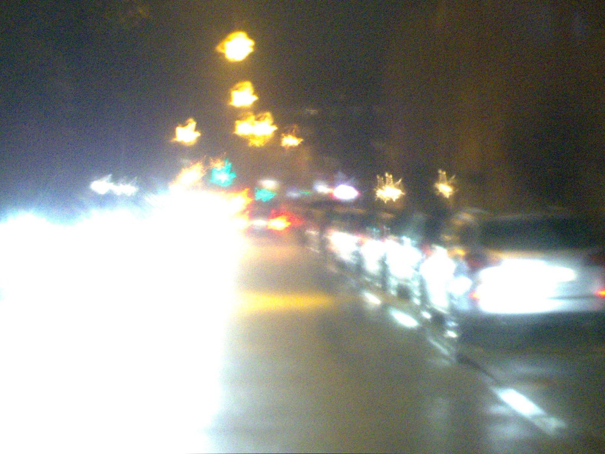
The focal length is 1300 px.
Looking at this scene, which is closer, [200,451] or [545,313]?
[200,451]

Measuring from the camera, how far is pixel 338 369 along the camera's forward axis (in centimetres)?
1227

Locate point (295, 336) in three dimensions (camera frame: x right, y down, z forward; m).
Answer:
(-0.08, 1.31, 15.57)

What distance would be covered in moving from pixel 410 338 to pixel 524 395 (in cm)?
205

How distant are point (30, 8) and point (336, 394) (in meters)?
22.6

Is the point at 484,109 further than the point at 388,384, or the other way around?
the point at 484,109

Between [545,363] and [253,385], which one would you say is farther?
[545,363]

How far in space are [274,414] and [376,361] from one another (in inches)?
136

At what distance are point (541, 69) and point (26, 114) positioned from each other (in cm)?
2095

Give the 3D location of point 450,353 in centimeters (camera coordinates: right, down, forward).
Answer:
(157, 132, 1369)

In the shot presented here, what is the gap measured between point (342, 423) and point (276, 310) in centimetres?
1035

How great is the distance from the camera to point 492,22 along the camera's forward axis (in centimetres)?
6377

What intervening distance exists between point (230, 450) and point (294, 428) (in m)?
0.86

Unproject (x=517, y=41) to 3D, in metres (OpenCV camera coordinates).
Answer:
(8.87, -7.62, 53.54)

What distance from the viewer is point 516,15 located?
53.8 meters

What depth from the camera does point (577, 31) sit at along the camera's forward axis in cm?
5295

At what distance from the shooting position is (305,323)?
16.8 m

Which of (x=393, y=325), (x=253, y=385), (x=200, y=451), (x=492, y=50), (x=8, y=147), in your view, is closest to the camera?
(x=200, y=451)

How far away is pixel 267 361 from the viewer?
12.9 m

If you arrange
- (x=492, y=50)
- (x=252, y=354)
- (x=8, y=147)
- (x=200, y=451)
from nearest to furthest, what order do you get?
(x=200, y=451), (x=252, y=354), (x=8, y=147), (x=492, y=50)

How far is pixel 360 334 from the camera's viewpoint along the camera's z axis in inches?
617

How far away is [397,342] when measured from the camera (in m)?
14.4

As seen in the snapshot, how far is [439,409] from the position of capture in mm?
9892
